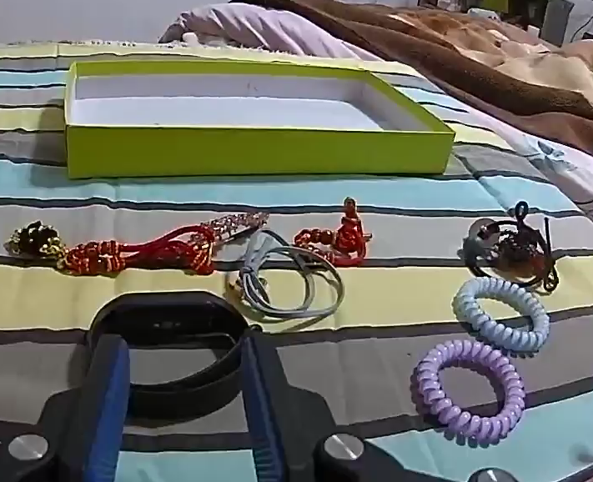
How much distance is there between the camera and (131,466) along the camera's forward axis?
14.8 cm

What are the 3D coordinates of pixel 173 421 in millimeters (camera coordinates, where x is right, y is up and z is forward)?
(-41, -63, 168)

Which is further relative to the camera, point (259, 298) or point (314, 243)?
point (314, 243)

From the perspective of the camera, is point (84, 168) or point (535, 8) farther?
point (535, 8)

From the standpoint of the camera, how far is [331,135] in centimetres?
33.0

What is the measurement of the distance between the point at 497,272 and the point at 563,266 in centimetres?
6.1

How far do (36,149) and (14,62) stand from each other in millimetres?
228

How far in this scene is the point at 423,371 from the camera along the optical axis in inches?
8.08

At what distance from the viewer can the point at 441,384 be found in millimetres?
209

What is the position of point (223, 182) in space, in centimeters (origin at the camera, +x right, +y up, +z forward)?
(-4.5, 3.6, 31.5)

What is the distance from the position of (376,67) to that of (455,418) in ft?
1.710

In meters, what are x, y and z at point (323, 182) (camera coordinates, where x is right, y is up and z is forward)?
(0.018, 0.038, 0.339)

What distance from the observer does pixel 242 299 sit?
0.231 m

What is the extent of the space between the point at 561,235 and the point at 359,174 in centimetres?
15.9

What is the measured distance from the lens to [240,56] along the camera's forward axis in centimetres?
55.5

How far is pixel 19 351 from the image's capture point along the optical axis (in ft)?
0.575

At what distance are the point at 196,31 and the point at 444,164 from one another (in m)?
0.622

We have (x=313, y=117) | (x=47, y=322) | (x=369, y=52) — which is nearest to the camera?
(x=47, y=322)

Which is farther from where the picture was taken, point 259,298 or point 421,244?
point 421,244

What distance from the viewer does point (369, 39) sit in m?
0.818

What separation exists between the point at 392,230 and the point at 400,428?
0.145 meters

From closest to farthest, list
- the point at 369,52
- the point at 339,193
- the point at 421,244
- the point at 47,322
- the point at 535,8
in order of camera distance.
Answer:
the point at 47,322, the point at 421,244, the point at 339,193, the point at 369,52, the point at 535,8

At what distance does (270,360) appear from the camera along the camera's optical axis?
4.22 inches
